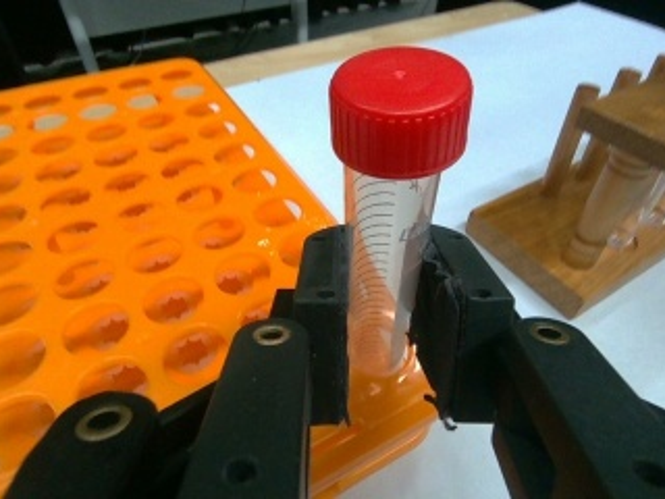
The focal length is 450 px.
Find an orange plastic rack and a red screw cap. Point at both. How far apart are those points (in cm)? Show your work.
Orange plastic rack: at (134, 213), depth ≈ 16.9 cm
Red screw cap: at (400, 90), depth ≈ 6.2 cm
Offset in the image plane ≈ 8.6 cm
Depth offset = 16.9 - 6.2 = 10.7 cm
Straight-line distance = sqrt(offset in the image plane^2 + depth offset^2) = sqrt(8.6^2 + 10.7^2) = 13.7 cm
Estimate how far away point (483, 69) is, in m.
0.378
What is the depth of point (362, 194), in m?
0.071
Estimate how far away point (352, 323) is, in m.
0.094
